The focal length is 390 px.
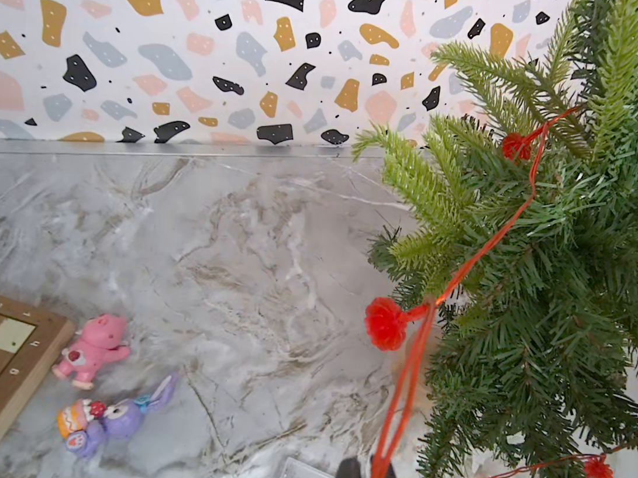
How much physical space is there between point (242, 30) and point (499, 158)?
0.40 meters

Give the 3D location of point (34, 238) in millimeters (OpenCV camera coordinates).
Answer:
(-304, 1, 479)

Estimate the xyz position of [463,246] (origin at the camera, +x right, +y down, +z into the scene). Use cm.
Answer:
(8.6, 0.4, 22.2)

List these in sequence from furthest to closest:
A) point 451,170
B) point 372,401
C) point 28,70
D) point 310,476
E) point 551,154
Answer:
point 28,70
point 372,401
point 310,476
point 451,170
point 551,154

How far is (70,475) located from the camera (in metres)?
0.36

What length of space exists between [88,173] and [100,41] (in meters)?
0.15

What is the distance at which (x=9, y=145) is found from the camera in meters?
0.55

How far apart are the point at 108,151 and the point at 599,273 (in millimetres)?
579

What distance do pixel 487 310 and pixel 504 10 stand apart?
1.639 ft

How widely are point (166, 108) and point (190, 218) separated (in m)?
0.16

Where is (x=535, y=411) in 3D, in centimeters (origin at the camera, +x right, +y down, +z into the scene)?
(14.5, 10.8, 24.2)

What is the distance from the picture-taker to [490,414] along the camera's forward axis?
0.814 feet

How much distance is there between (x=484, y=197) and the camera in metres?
0.23

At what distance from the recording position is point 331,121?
2.153 ft

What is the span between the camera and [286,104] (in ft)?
2.03

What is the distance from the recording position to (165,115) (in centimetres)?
59.2

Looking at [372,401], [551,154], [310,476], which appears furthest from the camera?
[372,401]

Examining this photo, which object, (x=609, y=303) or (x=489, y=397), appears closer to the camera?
(x=609, y=303)

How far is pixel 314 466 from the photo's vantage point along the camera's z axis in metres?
0.39

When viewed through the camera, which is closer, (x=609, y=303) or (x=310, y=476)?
(x=609, y=303)

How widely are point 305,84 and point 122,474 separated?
493mm

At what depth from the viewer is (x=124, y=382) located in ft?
1.34

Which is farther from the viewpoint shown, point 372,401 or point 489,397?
point 372,401
